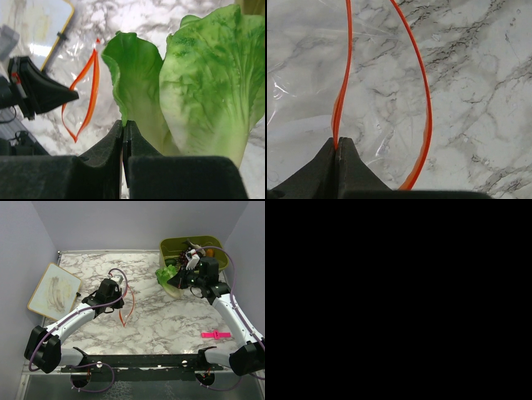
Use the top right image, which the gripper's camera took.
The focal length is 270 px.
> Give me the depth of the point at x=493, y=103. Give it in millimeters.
346 mm.
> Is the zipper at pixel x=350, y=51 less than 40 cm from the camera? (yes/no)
Yes.
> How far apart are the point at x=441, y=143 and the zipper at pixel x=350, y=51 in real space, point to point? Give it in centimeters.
14.7 cm.
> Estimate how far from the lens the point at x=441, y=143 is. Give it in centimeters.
31.4 cm.
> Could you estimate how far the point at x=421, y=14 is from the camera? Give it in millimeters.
292 mm.
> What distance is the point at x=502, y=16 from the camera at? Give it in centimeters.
34.3 cm.
